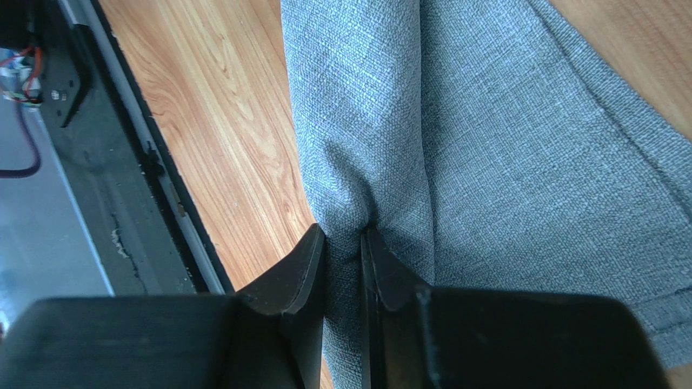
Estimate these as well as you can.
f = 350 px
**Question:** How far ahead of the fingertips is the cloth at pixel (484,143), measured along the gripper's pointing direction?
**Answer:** 0.014 m

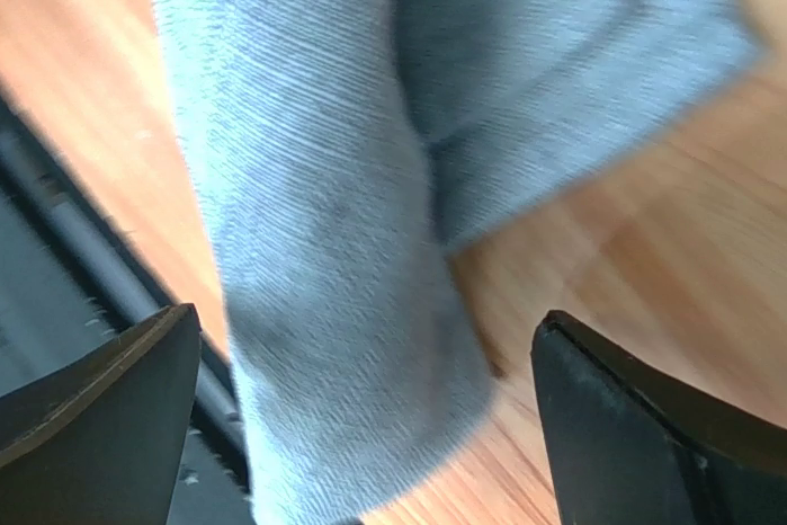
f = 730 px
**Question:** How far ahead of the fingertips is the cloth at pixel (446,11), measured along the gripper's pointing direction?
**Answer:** 0.045 m

